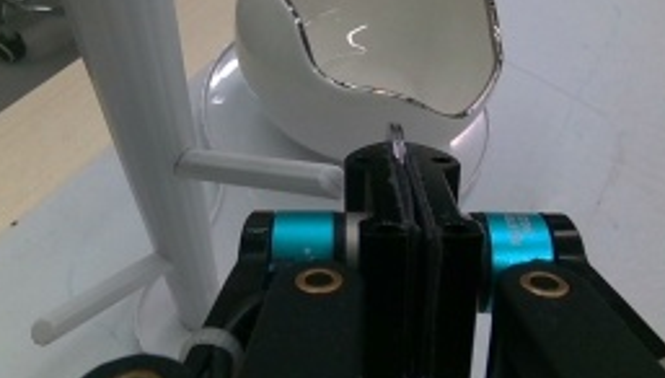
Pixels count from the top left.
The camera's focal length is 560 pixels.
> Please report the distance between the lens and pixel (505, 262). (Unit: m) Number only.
0.082
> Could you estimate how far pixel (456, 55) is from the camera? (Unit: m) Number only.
0.308
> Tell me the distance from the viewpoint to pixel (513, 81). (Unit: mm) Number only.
371
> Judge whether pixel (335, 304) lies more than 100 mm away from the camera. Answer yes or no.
no
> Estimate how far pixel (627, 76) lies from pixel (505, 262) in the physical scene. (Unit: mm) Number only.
366
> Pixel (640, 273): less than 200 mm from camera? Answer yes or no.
no
